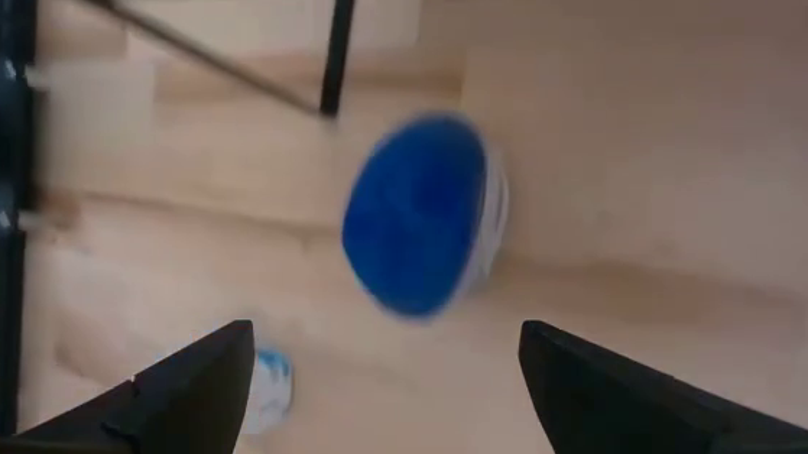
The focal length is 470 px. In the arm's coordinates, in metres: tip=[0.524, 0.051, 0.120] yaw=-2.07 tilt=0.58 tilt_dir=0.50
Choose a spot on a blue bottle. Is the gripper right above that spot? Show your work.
Blue bottle: at (419, 236)
Spot straight below the gripper: (462, 302)
Error right in the image ≈ -0.005 m
Error up in the image ≈ 0.024 m
Image right, in the arm's axes = (cos(yaw), sin(yaw)) = (cos(-2.07), sin(-2.07)) = (-0.479, -0.878)
Image up, in the arm's axes = (-sin(yaw), cos(yaw)) = (0.878, -0.479)
Move = error right × image right + error up × image up = -0.005 × (-0.479, -0.878) + 0.024 × (0.878, -0.479) = (0.023, -0.007) m
Goal = tip + move = (0.524, 0.051) + (0.023, -0.007) = (0.547, 0.044) m
Length of the move = √(0.023² + (-0.007)²) = 0.024 m
Lined up (within 0.02 m)? 0.024 ≥ 0.02, so no
